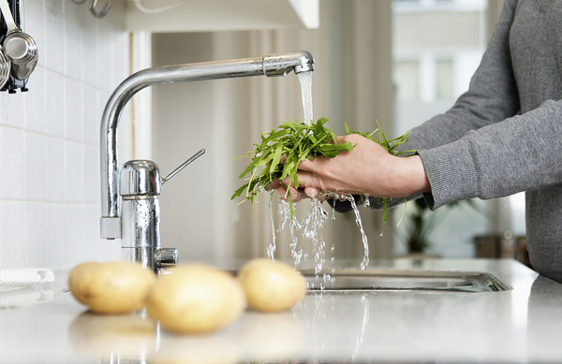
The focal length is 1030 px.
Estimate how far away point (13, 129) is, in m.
1.44
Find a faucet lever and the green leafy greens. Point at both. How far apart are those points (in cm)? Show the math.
Faucet lever: at (184, 165), depth ≈ 138.1 cm
Green leafy greens: at (297, 152), depth ≈ 119.9 cm
Offset in the image plane ≈ 14.9 cm
Depth offset = 138.1 - 119.9 = 18.2 cm
Distance = √(offset in the image plane² + depth offset²) = √(14.9² + 18.2²) = 23.5 cm
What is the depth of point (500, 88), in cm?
163.7
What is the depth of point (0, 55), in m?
1.29
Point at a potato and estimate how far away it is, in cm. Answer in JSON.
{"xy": [196, 299], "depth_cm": 87.7}
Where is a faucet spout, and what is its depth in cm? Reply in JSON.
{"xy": [166, 79], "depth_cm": 131.8}
